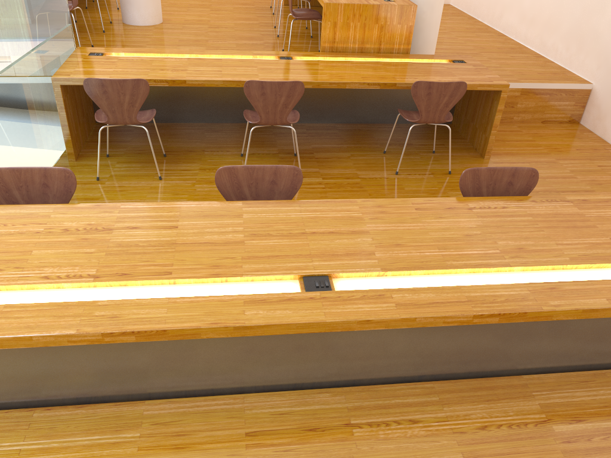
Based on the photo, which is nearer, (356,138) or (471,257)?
(471,257)

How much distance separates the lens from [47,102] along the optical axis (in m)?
3.56

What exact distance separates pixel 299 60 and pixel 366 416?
3036mm

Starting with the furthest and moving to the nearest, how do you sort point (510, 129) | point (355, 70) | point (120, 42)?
point (120, 42) → point (510, 129) → point (355, 70)

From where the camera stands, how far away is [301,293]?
69.5 inches

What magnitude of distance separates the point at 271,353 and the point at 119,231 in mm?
771

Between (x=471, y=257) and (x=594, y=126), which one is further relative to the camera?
(x=594, y=126)

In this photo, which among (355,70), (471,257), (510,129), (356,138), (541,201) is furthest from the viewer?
(510,129)

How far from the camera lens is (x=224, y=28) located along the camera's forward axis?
577cm

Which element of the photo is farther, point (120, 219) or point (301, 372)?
point (120, 219)

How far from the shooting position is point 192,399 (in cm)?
176

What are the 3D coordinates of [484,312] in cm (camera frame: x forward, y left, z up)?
(174, -59, -28)

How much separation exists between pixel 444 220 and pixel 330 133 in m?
2.39

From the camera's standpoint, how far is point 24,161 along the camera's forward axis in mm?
3247

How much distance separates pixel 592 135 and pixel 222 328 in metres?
4.36

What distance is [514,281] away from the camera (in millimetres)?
1924

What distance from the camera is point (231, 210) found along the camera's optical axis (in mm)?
2180

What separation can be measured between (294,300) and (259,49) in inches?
157

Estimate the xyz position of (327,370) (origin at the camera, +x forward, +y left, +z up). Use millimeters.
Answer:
(1805, -74, -483)

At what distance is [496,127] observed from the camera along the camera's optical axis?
13.3ft

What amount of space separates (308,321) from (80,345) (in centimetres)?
70

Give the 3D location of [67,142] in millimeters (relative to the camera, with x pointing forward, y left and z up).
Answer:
(3690, 1658, 601)

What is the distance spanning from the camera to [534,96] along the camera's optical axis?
4794 millimetres
